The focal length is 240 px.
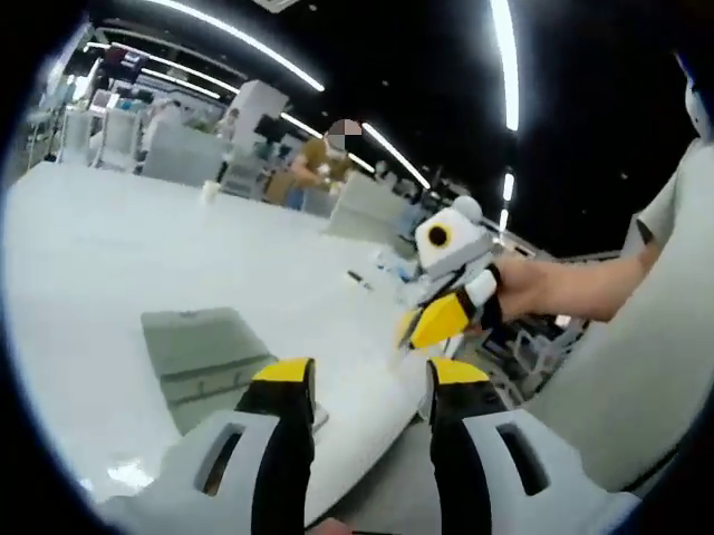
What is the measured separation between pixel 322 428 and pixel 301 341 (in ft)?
0.580

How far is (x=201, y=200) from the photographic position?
753mm

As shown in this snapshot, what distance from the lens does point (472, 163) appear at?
12.938ft

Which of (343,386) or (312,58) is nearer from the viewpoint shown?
(343,386)

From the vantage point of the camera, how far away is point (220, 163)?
1.057 metres

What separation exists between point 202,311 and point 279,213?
948 mm

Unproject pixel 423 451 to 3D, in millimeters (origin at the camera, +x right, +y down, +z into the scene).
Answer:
(74, 255, 229)

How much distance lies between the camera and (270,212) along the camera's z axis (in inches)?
43.08

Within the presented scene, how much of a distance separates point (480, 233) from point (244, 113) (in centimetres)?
540.8

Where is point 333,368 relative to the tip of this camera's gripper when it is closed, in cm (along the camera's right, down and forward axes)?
(-5.6, 13.7, 24.7)

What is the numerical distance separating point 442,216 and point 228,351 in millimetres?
316

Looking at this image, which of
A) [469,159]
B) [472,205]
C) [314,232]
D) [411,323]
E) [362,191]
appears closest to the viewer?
[411,323]

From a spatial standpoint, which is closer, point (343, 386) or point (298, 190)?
point (343, 386)

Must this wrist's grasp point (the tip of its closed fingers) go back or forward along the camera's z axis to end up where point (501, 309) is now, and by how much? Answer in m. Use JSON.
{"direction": "forward", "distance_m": 0.123}

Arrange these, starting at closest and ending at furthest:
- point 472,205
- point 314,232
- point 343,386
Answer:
point 472,205 < point 343,386 < point 314,232

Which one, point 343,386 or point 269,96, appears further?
point 269,96

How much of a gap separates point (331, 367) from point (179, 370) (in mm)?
251

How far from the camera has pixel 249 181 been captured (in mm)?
2611

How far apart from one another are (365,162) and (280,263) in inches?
193.90

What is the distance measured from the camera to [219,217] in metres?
0.701

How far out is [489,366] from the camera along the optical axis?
2.276 meters

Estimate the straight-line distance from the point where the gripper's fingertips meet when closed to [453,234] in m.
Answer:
0.165

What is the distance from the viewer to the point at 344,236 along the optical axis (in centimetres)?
136.5

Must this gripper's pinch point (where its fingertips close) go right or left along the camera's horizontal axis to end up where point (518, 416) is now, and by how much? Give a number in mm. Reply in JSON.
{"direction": "right", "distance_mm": 52}

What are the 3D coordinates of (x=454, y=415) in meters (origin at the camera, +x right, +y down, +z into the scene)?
(0.030, 0.053, 0.063)

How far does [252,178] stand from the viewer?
2.633 metres

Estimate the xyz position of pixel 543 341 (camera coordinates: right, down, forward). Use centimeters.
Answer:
(166.4, 78.2, 167.3)
